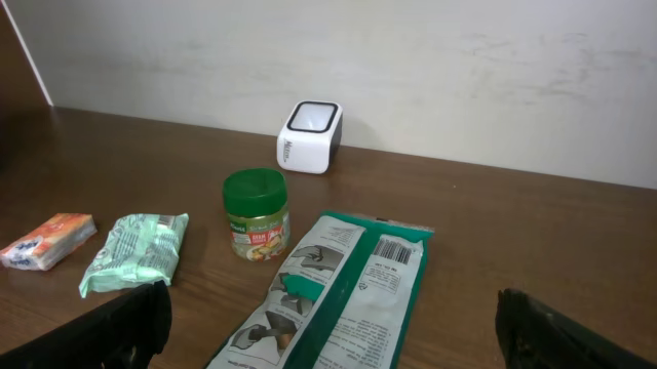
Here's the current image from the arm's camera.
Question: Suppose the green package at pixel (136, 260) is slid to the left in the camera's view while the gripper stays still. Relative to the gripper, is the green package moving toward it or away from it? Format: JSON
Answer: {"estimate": "away from it"}

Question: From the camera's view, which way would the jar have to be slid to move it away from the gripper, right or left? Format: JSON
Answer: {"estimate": "left"}

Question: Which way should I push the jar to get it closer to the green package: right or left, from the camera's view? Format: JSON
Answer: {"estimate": "left"}

